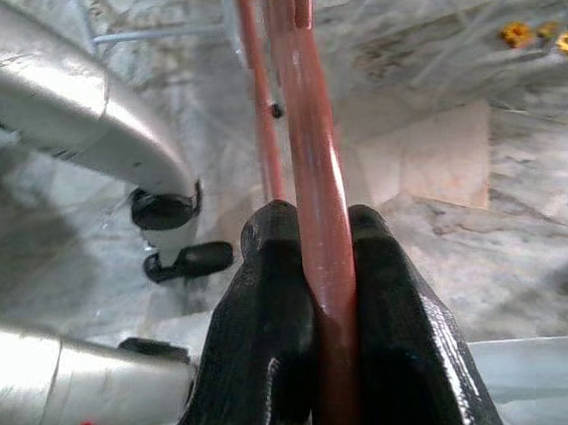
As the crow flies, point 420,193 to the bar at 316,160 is 888 mm.
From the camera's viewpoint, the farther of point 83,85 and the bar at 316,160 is point 83,85.
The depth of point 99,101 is 385 mm.
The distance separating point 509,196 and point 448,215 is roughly 154 mm.
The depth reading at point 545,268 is 834 mm.
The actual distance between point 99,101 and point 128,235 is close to 516 mm.
